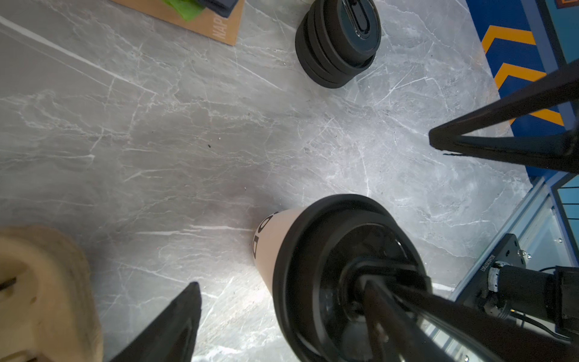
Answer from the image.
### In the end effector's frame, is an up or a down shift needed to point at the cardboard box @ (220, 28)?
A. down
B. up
B. up

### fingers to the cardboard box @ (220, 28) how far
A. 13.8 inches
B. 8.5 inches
B. 8.5 inches

